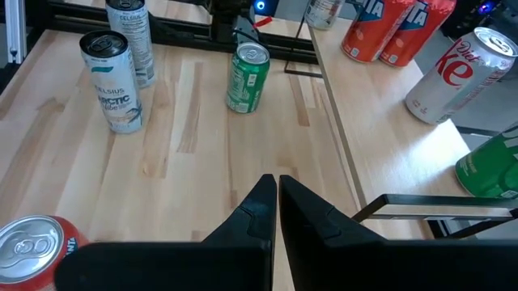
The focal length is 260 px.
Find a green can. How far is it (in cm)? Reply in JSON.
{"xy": [251, 59], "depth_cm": 42.1}
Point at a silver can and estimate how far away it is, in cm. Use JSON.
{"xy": [320, 13], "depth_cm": 45.9}
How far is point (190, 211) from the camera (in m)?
0.38
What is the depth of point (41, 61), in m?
0.48
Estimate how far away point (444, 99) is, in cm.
34.0
